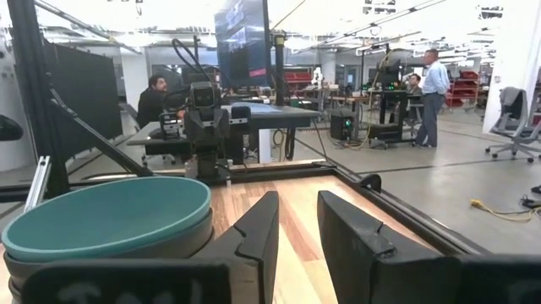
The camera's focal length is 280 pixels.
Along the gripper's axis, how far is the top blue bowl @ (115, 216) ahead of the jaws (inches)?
About 5.6 inches
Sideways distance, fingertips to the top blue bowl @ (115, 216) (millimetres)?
170 millimetres to the left
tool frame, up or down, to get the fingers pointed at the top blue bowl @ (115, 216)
Down
